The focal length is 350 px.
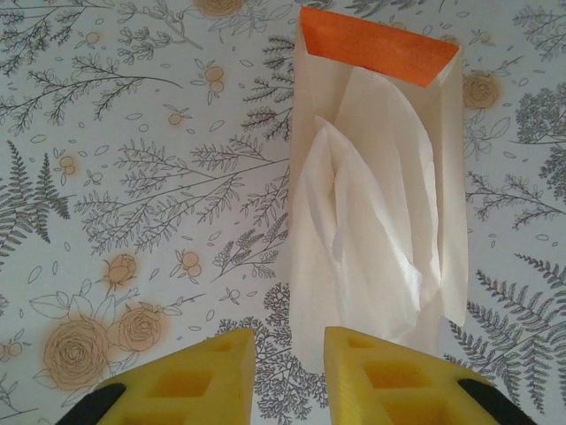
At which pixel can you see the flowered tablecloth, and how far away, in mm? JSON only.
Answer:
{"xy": [133, 177], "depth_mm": 233}

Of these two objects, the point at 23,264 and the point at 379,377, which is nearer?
the point at 379,377

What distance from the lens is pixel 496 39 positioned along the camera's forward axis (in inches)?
10.02

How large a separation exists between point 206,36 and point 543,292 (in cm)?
29.2

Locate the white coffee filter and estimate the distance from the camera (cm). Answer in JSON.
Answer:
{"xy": [363, 230], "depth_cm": 11.7}

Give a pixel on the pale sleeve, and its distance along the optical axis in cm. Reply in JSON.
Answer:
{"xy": [447, 221], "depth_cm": 10.9}

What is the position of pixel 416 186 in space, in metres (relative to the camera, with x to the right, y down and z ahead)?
(0.042, -0.008, 0.110)

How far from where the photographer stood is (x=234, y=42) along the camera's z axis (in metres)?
0.250

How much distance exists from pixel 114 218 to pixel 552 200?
0.297m

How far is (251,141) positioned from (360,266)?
0.144 meters

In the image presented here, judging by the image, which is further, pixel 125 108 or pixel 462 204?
pixel 125 108

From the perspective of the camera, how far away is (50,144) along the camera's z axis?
0.236 m

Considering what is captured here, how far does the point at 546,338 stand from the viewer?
0.219 metres

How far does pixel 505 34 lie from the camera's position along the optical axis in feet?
0.837

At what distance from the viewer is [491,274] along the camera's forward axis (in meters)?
0.226

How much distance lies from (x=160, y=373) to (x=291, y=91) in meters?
0.214

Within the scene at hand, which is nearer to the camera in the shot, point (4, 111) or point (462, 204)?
point (462, 204)

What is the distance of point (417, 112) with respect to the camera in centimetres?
11.1

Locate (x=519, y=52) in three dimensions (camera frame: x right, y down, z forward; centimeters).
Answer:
(17.3, -11.8, 25.3)

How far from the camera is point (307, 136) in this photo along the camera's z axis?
0.115 m
